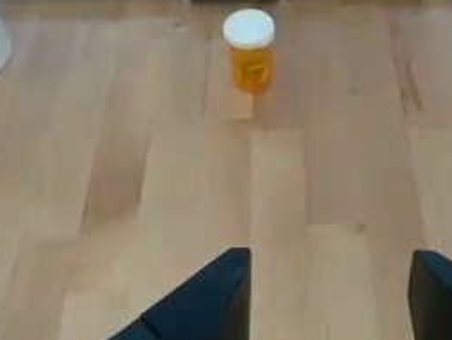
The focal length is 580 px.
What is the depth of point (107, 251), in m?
0.461
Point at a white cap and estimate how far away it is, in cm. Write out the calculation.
Position in the image: (250, 25)
Edge pixels: (223, 29), (273, 29)
Size in the image = 273 − 223 = 50 px
True size ≈ 4.4 cm
Depth = focal length × true size / size in the image = 580 × 4.4 / 50 = 51.0 cm
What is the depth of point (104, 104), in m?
0.552
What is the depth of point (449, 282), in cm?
8.9
